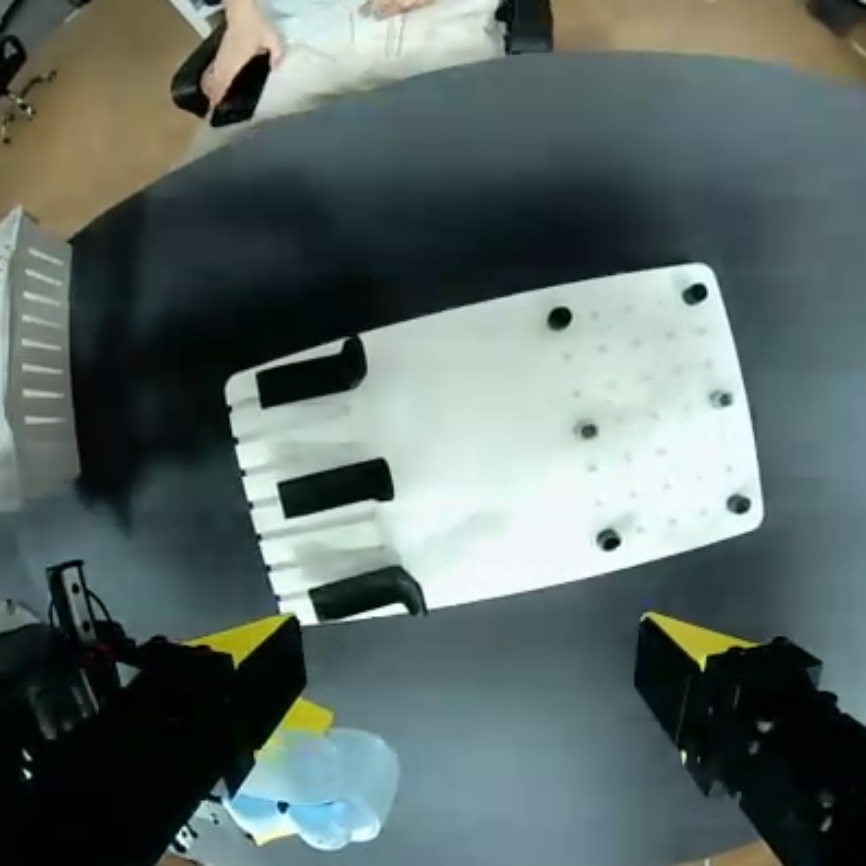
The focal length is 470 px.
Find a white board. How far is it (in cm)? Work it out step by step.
Pixel: (532, 434)
Edge pixels: (463, 306), (529, 591)
Apparent size = √((529 - 463)² + (591 - 306)²) = 293 px
Physical size ≈ 16.0 cm
Distance from the camera = focal length × physical size / apparent size = 470 × 16.0 / 293 = 25.7 cm
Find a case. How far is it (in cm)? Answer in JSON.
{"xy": [318, 788], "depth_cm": 8.4}
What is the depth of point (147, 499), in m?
0.27
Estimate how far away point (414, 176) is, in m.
0.24
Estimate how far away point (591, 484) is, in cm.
24.3
